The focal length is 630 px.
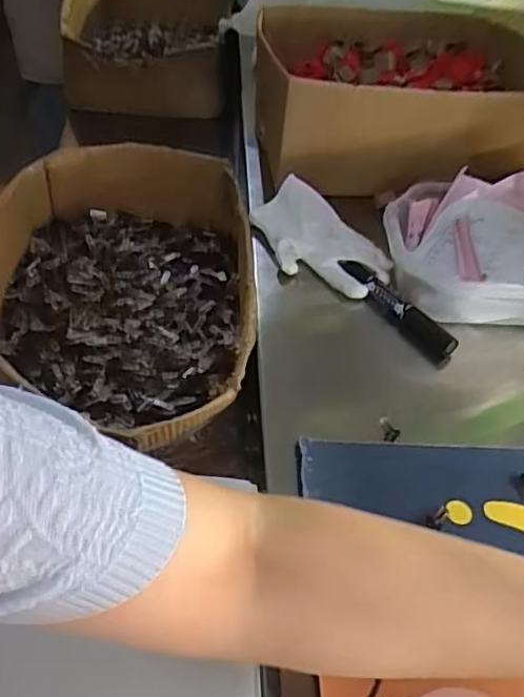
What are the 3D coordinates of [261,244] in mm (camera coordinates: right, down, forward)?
(-1, -111, 697)

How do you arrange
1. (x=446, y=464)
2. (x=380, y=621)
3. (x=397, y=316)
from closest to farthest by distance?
(x=380, y=621) → (x=446, y=464) → (x=397, y=316)

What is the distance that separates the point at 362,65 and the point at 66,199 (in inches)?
16.51

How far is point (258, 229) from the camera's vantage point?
703 mm

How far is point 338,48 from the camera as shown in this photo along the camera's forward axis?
0.882 meters

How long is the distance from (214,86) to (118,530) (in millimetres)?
1065

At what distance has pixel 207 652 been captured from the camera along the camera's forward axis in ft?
0.913

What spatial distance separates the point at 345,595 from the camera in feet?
0.880

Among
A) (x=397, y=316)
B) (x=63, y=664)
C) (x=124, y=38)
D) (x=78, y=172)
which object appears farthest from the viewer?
(x=124, y=38)

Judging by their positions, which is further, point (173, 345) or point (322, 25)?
point (322, 25)

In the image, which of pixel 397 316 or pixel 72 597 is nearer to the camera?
pixel 72 597

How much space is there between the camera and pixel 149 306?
2.341 ft

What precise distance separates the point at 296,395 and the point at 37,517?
1.603 feet

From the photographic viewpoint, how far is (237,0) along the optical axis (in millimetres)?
1351

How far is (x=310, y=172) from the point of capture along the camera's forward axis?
767mm

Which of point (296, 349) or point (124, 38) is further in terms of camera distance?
point (124, 38)

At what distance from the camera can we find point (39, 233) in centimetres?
79.5

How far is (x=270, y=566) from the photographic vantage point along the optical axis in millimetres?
270

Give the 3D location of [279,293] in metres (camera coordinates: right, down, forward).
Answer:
(0.018, -0.056, 0.667)

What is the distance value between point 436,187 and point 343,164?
135 mm

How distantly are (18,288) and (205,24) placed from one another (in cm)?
99.8

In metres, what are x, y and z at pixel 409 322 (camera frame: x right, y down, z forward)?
(0.143, -0.024, 0.615)

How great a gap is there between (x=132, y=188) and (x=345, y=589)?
0.661 m
